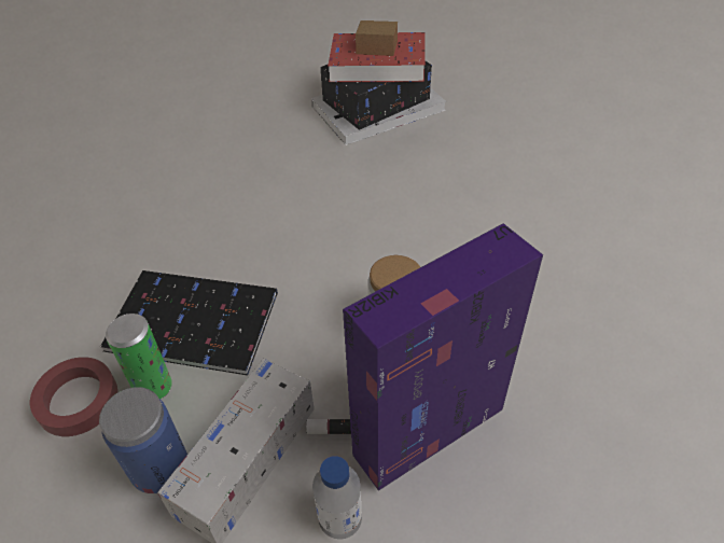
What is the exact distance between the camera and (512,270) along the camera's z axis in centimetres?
62.6

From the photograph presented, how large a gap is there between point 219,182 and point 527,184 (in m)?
0.550

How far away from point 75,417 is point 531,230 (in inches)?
29.18

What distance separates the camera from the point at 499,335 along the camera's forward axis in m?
0.699

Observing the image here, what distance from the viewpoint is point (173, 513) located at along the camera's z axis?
0.738 meters

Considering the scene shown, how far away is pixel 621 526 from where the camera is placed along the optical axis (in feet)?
2.463

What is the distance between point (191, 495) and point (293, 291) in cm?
37.2

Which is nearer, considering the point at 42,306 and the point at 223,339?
the point at 223,339

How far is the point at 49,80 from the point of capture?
1.448m

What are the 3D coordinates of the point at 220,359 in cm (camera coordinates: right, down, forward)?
(-19.8, 12.3, 89.8)

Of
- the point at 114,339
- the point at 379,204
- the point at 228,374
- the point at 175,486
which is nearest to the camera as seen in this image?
the point at 175,486

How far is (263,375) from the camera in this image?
2.663ft

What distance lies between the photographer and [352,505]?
2.264 ft

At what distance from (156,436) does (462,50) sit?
111.8 centimetres

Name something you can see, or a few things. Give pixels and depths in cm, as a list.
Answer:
- book (202, 319): 94.7 cm
- bottle (337, 498): 67.5 cm
- box (238, 451): 74.1 cm

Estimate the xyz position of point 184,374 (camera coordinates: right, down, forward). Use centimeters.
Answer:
(-24.9, 14.4, 89.7)

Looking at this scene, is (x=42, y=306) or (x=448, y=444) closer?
(x=448, y=444)

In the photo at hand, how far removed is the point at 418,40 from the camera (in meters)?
1.245
